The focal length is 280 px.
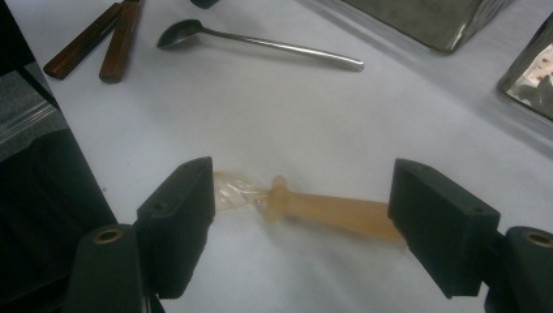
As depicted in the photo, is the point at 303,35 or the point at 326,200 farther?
the point at 303,35

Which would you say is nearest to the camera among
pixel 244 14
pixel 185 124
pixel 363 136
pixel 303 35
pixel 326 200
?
pixel 326 200

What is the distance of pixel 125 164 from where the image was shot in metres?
0.193

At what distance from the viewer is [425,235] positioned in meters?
0.081

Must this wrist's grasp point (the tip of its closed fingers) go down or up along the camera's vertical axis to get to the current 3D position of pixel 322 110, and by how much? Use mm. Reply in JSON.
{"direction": "up", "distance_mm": 39}

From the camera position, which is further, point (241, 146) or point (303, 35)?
point (303, 35)

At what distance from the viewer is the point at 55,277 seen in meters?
0.204

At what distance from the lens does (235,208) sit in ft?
0.550

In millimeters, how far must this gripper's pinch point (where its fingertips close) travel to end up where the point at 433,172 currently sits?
47

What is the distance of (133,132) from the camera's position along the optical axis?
206 millimetres

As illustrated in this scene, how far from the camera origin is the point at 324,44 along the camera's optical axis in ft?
0.746

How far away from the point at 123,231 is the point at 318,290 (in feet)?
0.356

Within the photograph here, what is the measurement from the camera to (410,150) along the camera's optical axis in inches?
6.87

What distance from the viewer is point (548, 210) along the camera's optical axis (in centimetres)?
14.8

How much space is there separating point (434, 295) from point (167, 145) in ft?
0.592

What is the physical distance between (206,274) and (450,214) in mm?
125

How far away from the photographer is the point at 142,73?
0.774 ft

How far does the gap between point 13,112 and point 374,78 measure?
1488mm

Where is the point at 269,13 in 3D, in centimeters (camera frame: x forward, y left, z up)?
(25.5, 0.6, 12.9)

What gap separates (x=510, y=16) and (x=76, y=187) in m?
0.391

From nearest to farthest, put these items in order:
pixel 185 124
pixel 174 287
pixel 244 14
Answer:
1. pixel 174 287
2. pixel 185 124
3. pixel 244 14

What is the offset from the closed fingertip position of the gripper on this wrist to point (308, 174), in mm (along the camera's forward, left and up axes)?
(62, -11, -4)

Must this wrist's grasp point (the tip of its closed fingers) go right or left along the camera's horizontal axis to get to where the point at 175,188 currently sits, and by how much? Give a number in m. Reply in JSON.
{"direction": "left", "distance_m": 0.036}

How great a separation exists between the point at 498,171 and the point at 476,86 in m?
0.064

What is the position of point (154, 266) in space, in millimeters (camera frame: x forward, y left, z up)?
(66, 29, -26)

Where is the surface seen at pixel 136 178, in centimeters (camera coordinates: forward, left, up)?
(18.7, 9.3, -1.4)
